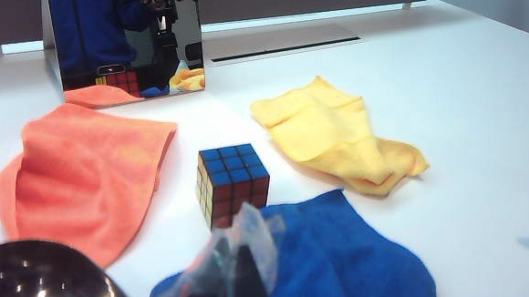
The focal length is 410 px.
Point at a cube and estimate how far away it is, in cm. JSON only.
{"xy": [232, 175], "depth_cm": 38.9}
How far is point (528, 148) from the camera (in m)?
0.60
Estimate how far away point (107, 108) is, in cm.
57.1
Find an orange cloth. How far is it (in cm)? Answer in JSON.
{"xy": [77, 189], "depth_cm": 40.8}
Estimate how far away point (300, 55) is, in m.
0.81
